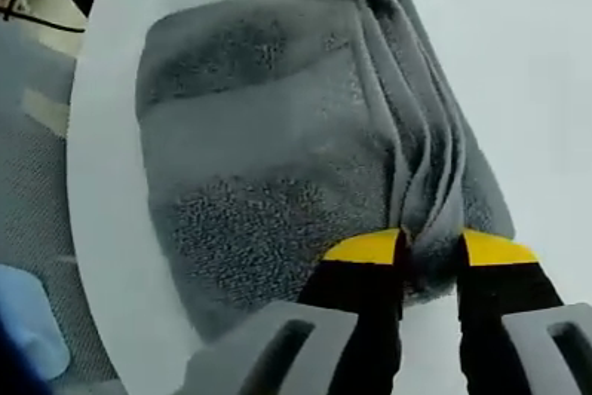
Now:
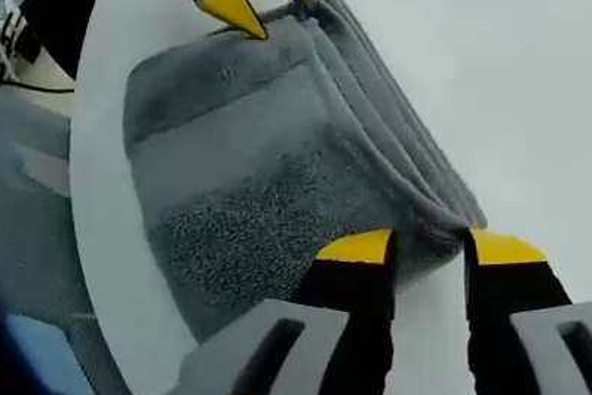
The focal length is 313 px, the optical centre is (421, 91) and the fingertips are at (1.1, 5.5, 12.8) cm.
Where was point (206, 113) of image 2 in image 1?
[235, 88]
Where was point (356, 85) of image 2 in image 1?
[401, 78]
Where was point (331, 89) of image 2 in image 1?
[371, 80]
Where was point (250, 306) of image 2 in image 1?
[260, 307]
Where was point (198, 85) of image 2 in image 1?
[228, 55]
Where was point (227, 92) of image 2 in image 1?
[260, 68]
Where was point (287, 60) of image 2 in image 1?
[329, 41]
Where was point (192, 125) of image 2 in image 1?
[217, 97]
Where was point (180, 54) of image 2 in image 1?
[212, 15]
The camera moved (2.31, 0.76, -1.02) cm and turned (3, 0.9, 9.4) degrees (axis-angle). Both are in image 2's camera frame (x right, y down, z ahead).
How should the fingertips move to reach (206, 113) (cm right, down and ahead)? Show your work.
In image 1: (235, 88)
Lens distortion: too large to triangulate
Estimated depth ≈ 13.9 cm
Right of the camera ≈ -11.5 cm
Down from the camera ≈ 1.2 cm
Offset = (right, down, depth) − fingertips = (-11.5, 1.2, 13.9) − (1.1, 5.5, 12.8) = (-12.6, -4.3, 1.1) cm
Would closing now pinch that exact spot? no
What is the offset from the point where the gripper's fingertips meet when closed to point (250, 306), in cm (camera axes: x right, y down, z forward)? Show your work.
In image 1: (260, 307)
Lens distortion: noticeable, but triangulation still works here
Corrected for the turn = (260, 307) rotated by (-3, -0.9, -9.4) degrees = (288, 359)
Disparity in y = 359 − 306 = 53 px
Pixels from centre = 359 − 91 = 268 px
Depth = (focal length × move down − pixels from centre × move ahead) / disparity = (313 × 0.76 − 268 × (-1.02)) / 53 = (237.88 − (-273.36)) / 53 = 511.24 / 53 = 9.6 cm
Right of the camera ≈ -7.4 cm
Down from the camera ≈ 9.4 cm
Offset = (right, down, depth) − fingertips = (-7.4, 9.4, 9.6) − (1.1, 5.5, 12.8) = (-8.5, 3.9, -3.2) cm
Would closing now pinch that exact spot? no
